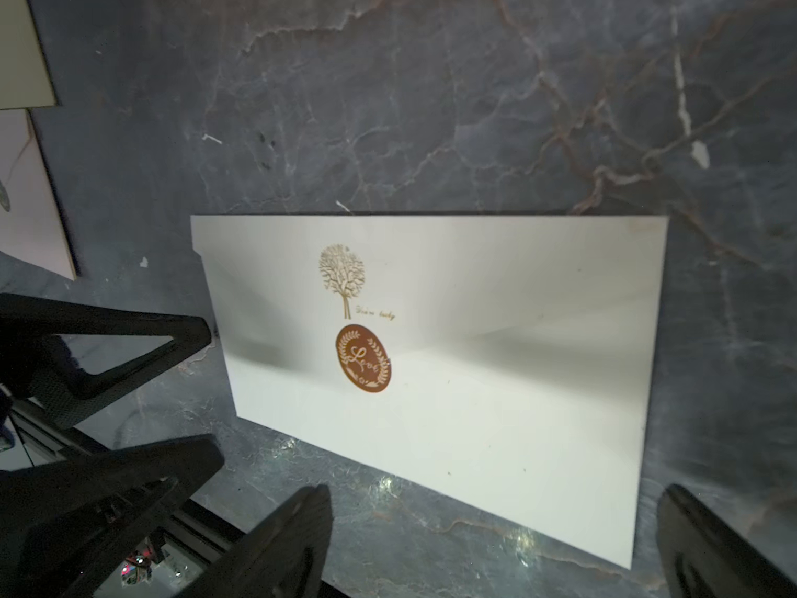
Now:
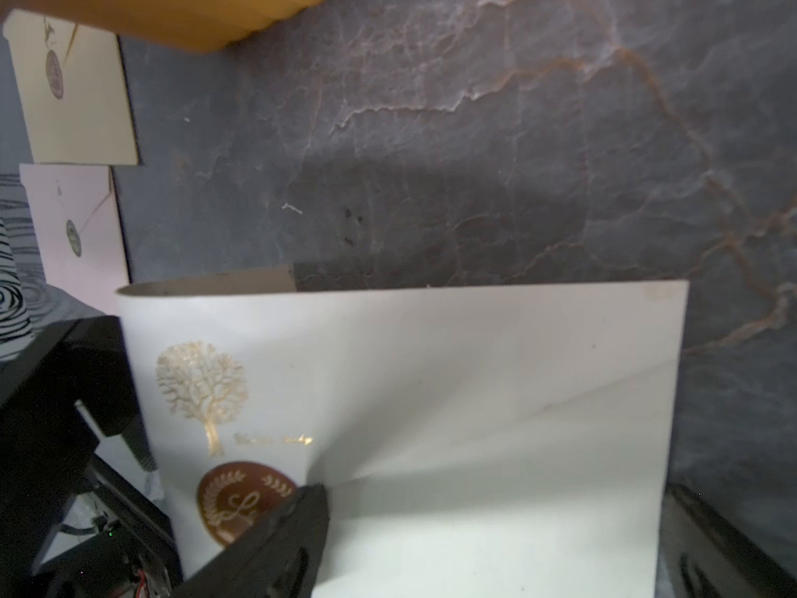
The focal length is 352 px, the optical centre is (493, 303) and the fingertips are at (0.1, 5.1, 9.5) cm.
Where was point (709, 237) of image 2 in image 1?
[545, 132]
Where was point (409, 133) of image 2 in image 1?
[306, 54]
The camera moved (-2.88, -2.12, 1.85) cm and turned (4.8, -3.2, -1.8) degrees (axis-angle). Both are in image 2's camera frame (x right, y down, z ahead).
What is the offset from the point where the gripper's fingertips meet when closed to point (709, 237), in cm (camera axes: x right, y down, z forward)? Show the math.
Same point in image 1: (545, 132)
Lens distortion: small
With the camera's turn undone = (545, 132) rotated by (-4.8, 3.2, 1.8) degrees = (568, 168)
Disparity in x = 568 − 709 = -141 px
Pixels from centre = 568 − 493 = 75 px
Depth = (focal length × move right − pixels from centre × move ahead) / disparity = (352 × (-2.88) − 75 × 1.85) / (-141) = (-1013.76 − 138.75) / (-141) = -1152.51 / (-141) = 8.2 cm
Right of the camera = (x − centre x) × depth / focal length = (709 − 493) × 8.2 / 352 = 5.0 cm
Down from the camera = (y − centre y) × depth / focal length = (237 − 303) × 8.2 / 352 = -1.5 cm
From the fingertips = (right, down, depth) − fingertips = (5.0, -1.5, 8.2) − (0.1, 5.1, 9.5) = (4.9, -6.6, -1.3) cm
Is that point where the fingertips would close? no
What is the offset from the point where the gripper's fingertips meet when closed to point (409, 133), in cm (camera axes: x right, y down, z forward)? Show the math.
Same point in image 1: (306, 54)
Lens distortion: small
With the camera's turn undone = (306, 54) rotated by (-4.8, 3.2, 1.8) degrees = (346, 97)
Disparity in x = 346 − 409 = -63 px
Pixels from centre = 346 − 493 = -147 px
Depth = (focal length × move right − pixels from centre × move ahead) / disparity = (352 × (-2.88) − (-147) × 1.85) / (-63) = (-1013.76 − (-271.95)) / (-63) = -741.81 / (-63) = 11.8 cm
Right of the camera ≈ -2.8 cm
Down from the camera ≈ -5.3 cm
From the fingertips = (right, down, depth) − fingertips = (-2.8, -5.3, 11.8) − (0.1, 5.1, 9.5) = (-2.9, -10.4, 2.3) cm
Is that point where the fingertips would close? no
